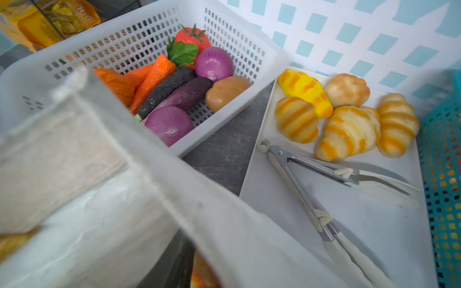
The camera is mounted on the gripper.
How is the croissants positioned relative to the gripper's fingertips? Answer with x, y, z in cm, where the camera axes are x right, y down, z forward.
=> (20.2, -5.9, 16.9)
